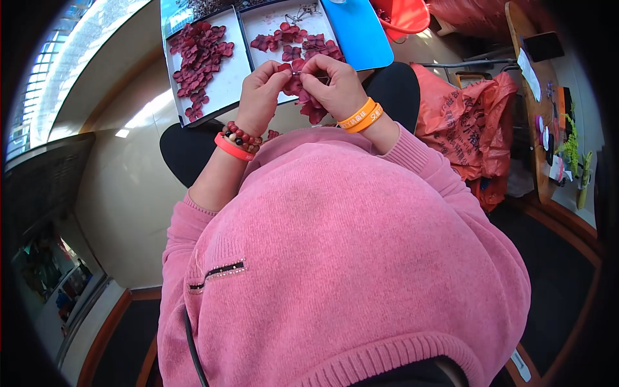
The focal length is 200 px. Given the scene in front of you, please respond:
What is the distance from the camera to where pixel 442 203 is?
146 mm

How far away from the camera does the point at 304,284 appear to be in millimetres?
129

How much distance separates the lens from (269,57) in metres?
0.39

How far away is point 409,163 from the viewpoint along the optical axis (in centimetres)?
25.0

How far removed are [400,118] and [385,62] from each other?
0.559ft

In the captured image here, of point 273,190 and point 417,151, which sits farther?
point 417,151

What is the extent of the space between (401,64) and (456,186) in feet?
1.25

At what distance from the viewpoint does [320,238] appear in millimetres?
144

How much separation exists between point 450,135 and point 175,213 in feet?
2.69

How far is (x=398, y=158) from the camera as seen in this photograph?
0.25 m

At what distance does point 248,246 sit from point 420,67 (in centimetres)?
92.4

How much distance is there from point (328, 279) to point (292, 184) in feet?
0.27

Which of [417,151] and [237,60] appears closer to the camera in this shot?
[417,151]

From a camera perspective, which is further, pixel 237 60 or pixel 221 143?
pixel 237 60

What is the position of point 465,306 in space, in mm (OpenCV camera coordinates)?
(117, 82, 94)

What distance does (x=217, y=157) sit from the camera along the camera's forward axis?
0.25 metres

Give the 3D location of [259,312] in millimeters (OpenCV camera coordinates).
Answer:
(-32, 76, 112)

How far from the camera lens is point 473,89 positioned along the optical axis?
40.4 cm

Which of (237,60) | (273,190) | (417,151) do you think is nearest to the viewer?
(273,190)

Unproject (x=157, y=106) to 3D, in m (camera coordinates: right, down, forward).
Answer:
(-0.852, -0.509, 0.789)

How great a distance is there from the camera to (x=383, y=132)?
0.24 m

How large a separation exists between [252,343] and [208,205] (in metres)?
0.21

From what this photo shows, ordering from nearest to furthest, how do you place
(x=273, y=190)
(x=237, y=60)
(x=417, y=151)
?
(x=273, y=190) → (x=417, y=151) → (x=237, y=60)
